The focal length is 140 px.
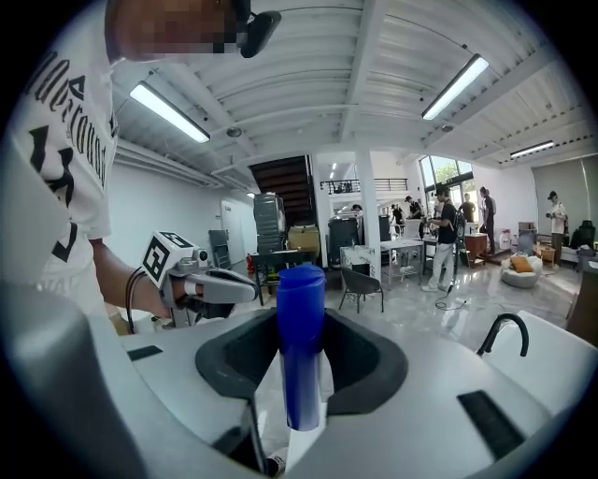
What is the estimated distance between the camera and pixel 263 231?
2.827m

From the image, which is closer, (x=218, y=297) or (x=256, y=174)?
(x=218, y=297)

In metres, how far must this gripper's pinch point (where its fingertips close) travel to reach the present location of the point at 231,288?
0.126

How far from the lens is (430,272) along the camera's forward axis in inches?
94.52

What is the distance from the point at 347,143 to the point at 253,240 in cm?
484.8

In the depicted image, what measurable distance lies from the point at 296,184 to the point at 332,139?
140.8cm

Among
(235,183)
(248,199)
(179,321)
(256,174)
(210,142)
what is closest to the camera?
(179,321)

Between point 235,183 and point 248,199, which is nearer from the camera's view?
point 235,183

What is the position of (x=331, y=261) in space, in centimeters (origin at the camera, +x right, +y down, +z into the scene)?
(60.7, 43.5, 281.5)

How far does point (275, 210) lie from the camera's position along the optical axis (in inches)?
108.79

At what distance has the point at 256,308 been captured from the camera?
6.990 ft

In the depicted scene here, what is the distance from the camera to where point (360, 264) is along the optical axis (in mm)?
2014

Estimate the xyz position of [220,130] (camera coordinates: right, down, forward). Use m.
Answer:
(-1.112, -1.500, 1.485)

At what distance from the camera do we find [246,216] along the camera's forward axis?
5224 millimetres

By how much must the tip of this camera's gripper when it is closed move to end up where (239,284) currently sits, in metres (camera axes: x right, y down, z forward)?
(-0.085, 0.014, 0.089)

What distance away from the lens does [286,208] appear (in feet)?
13.127

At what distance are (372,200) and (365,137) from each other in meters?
1.278

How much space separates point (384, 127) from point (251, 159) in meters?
2.595

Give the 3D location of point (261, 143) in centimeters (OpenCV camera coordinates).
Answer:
(-77.5, -186.2, 236.0)

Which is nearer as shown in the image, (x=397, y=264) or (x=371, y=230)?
(x=371, y=230)

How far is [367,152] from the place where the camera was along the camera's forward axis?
2252 mm

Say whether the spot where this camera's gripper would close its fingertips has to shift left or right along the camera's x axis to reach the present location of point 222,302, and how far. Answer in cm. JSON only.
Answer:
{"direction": "left", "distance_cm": 11.0}

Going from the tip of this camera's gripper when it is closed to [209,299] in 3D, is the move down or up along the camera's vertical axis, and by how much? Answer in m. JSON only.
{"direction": "down", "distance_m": 0.036}

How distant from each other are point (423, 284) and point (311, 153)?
3.286m

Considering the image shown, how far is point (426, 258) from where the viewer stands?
245.1 centimetres

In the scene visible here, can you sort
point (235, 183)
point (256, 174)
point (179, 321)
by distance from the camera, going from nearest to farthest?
point (179, 321), point (256, 174), point (235, 183)

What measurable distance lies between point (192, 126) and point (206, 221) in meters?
2.428
